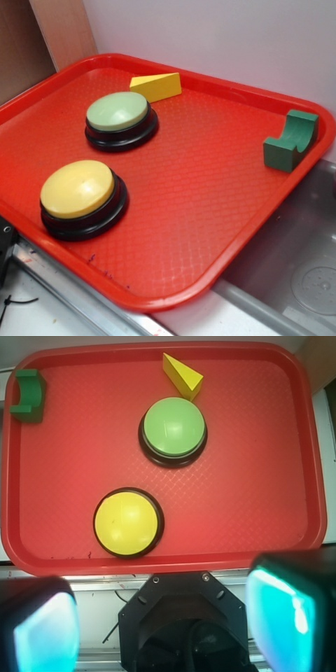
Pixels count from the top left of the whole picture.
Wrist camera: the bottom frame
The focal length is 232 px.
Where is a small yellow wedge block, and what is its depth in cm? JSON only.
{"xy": [183, 375], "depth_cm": 28.6}
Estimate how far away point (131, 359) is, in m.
0.312
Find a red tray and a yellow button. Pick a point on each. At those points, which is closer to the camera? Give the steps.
Red tray: at (266, 476), depth ≈ 30.6 cm
Yellow button: at (127, 522), depth ≈ 26.5 cm
Depths: 26.5 < 30.6
Closer: yellow button
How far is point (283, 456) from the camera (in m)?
0.308
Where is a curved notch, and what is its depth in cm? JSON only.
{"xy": [29, 394], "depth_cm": 29.8}
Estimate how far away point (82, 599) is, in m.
0.305
